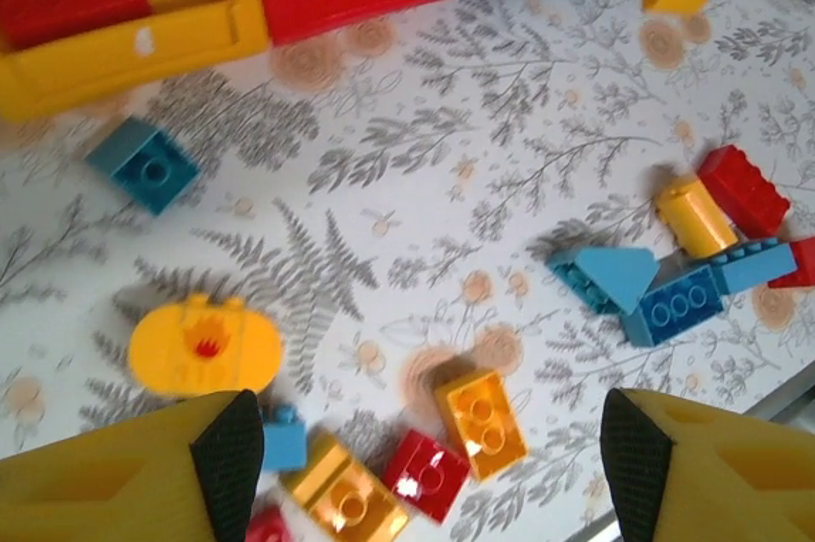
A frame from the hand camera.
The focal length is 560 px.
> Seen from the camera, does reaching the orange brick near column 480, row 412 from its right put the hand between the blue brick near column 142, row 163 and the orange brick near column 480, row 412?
no
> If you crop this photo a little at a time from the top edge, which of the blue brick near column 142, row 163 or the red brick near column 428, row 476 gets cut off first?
the blue brick
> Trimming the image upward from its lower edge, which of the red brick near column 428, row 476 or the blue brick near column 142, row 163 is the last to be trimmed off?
the blue brick
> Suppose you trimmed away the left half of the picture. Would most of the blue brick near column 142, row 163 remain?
no
